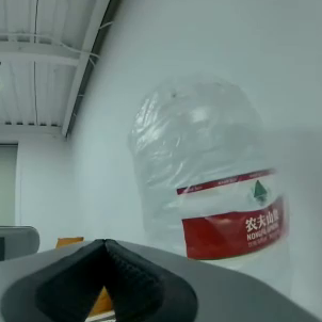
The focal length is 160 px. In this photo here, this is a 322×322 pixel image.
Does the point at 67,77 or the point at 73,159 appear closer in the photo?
the point at 67,77

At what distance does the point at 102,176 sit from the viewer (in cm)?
138.2

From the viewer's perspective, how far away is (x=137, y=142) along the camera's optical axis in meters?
0.31

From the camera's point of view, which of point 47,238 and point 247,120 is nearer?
point 247,120

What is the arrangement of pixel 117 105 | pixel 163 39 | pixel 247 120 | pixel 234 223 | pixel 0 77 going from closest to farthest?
1. pixel 234 223
2. pixel 247 120
3. pixel 163 39
4. pixel 117 105
5. pixel 0 77

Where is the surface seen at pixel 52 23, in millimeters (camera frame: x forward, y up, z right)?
(1051, 1400, -956)

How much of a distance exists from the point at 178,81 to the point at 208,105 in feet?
0.21

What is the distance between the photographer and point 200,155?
9.04 inches

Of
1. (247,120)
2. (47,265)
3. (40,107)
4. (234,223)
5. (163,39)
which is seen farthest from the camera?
(40,107)

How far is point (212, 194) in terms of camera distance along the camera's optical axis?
0.21 metres

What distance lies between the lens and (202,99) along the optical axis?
0.25 meters

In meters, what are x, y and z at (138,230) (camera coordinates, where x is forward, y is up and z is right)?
(0.889, -0.405, -0.117)

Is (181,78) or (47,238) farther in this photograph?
(47,238)

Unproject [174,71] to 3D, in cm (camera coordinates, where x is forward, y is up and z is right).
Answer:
(66.1, 37.9, 7.3)

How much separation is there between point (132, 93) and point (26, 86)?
1902 millimetres

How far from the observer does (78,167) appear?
2.21 metres

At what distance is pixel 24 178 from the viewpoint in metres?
2.18

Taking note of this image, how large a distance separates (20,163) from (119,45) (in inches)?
105.32

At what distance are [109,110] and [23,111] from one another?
208.0 centimetres

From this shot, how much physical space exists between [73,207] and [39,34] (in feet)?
8.69

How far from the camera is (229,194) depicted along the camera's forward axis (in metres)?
0.21

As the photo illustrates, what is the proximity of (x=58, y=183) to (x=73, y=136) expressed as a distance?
0.95 metres

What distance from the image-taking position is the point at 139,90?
889 millimetres
